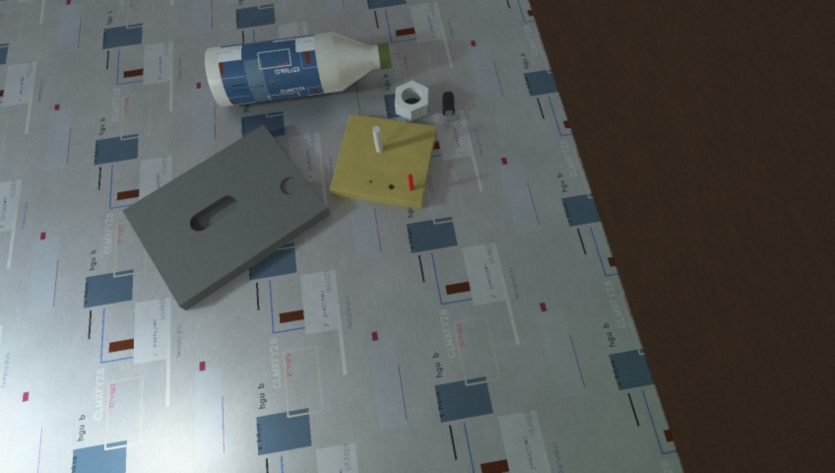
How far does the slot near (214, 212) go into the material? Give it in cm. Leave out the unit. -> 1.1
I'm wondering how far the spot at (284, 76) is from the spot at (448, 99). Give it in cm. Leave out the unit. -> 19.1
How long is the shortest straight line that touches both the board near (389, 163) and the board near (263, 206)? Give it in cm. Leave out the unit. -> 1.4
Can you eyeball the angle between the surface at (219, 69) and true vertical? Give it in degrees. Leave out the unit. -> 64
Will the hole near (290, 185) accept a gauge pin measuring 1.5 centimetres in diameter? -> Yes
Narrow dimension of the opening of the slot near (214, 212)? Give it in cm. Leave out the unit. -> 2.2
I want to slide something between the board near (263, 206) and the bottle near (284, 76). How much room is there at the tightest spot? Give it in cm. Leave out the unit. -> 3.1
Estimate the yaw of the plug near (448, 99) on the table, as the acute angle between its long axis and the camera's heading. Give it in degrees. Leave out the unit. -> 3
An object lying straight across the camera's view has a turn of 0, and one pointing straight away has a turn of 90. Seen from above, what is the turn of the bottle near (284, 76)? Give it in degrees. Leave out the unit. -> 8
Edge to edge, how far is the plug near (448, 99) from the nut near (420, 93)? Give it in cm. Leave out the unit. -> 1.7
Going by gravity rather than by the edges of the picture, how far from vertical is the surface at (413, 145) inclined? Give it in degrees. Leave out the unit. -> 90
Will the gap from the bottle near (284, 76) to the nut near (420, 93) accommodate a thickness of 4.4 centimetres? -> No
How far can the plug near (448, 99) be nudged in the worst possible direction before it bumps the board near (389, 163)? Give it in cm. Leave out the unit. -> 1.6
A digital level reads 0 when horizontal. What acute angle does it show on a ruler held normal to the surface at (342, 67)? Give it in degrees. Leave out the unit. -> 31
